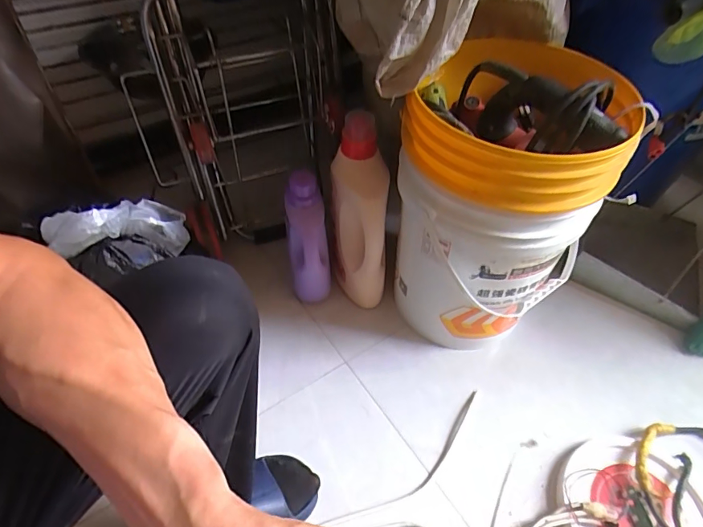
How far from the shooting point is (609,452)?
732 millimetres

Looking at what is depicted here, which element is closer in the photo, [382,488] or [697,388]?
[382,488]

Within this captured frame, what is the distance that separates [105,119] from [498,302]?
2.799 ft

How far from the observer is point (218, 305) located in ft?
1.219

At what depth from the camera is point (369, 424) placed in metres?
0.776

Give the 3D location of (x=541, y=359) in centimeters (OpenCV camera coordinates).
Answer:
(37.0, 18.6, 87.8)

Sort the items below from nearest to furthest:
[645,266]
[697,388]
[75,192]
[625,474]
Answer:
[625,474] < [697,388] < [75,192] < [645,266]

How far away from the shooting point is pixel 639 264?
1125mm

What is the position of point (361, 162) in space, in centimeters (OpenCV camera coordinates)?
(1.6, -16.9, 75.9)

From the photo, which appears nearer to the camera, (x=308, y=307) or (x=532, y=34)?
(x=532, y=34)

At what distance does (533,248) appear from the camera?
0.624 metres

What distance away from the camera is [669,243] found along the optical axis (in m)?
1.071

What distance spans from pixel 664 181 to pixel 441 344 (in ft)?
2.147

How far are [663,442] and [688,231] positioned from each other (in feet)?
1.776

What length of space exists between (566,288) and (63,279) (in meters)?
0.931

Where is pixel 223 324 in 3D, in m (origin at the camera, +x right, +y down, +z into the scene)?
(-0.104, 0.050, 0.369)

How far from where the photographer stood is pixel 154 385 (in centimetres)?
29.9

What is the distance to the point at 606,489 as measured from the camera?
69.2 centimetres

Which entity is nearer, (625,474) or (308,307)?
(625,474)

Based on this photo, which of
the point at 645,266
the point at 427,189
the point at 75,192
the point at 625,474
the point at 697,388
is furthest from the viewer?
the point at 645,266

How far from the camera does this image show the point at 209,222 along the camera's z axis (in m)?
0.925

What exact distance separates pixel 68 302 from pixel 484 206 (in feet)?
1.517

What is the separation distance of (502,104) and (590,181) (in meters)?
0.170
